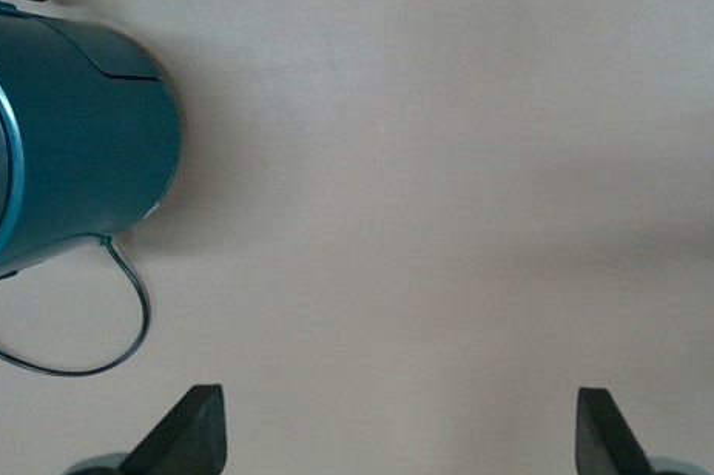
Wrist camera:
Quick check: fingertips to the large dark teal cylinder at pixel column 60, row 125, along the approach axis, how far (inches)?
11.3 inches
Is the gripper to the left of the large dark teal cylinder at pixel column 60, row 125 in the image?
no
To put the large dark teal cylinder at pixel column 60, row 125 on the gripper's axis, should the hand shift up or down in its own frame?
up
